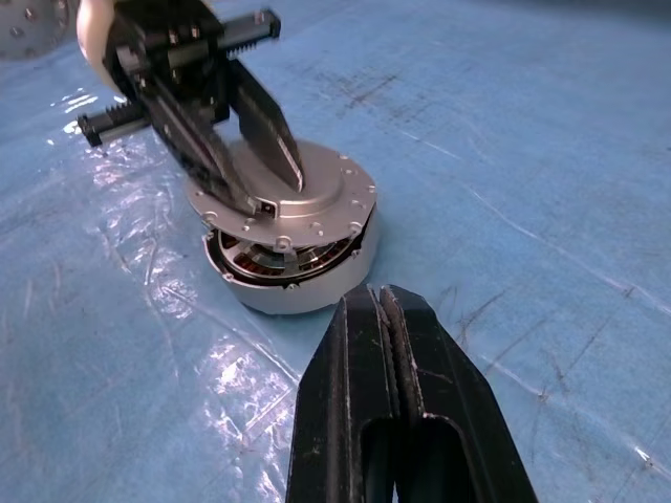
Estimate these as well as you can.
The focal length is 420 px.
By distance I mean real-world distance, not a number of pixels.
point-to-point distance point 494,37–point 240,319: 343 millimetres
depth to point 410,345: 72 millimetres
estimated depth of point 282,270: 198 millimetres
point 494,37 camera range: 376 millimetres
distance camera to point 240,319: 225 millimetres
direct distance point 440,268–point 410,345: 158 millimetres
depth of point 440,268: 223 millimetres
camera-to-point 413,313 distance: 81 millimetres
